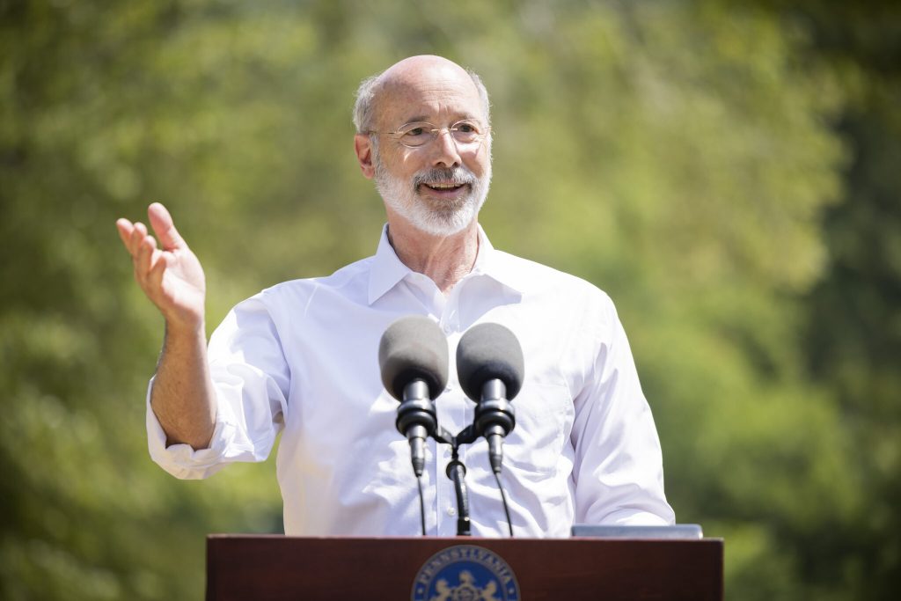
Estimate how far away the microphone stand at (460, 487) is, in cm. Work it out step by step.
Edges: (441, 426), (465, 536)
Actual size parallel to the image plane ≈ 23.6 cm
Size in the image = √((465 − 441)² + (536 − 426)²) = 113 px
Focal length ≈ 2660 px
Depth = focal length × actual size ÷ size in the image = 2660 × 23.6 ÷ 113 = 555.5 cm
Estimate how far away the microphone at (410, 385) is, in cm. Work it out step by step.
Edges: (417, 316), (417, 477)
Actual size parallel to the image plane ≈ 33.4 cm
Size in the image = 477 − 316 = 161 px
Depth = focal length × actual size ÷ size in the image = 2660 × 33.4 ÷ 161 = 551.8 cm
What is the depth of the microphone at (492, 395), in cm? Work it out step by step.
Edges: (481, 323), (500, 473)
Actual size parallel to the image plane ≈ 31.5 cm
Size in the image = √((500 − 481)² + (473 − 323)²) = 151 px
Depth = focal length × actual size ÷ size in the image = 2660 × 31.5 ÷ 151 = 554.9 cm
